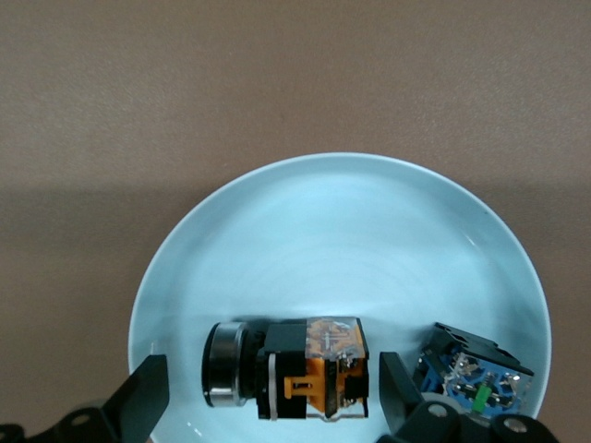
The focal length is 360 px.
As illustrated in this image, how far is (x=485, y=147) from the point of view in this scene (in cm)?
15.9

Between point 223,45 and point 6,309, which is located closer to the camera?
point 223,45

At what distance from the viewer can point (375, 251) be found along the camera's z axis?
0.165m

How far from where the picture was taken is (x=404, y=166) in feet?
0.470

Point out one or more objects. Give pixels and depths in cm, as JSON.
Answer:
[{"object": "light blue plate", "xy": [342, 232], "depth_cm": 16.4}, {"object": "green-capped blue switch", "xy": [472, 387], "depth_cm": 14.7}, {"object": "orange switch", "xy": [295, 370], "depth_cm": 13.8}]

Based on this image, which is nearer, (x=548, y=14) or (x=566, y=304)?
(x=548, y=14)

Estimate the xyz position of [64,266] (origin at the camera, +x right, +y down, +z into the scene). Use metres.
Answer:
(-0.113, 0.020, 0.171)

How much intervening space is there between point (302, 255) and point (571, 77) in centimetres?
14.0

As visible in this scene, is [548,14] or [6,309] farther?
[6,309]

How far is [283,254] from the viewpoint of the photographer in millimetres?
166

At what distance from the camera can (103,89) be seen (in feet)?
0.516

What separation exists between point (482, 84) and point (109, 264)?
7.44 inches

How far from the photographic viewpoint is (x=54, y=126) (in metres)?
0.160

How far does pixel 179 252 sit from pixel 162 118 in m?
0.060

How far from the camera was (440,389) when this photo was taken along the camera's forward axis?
151mm

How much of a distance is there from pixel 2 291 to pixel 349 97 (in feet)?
0.621

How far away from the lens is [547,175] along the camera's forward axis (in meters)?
0.160

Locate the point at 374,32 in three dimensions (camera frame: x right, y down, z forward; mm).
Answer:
(32, -82, 152)
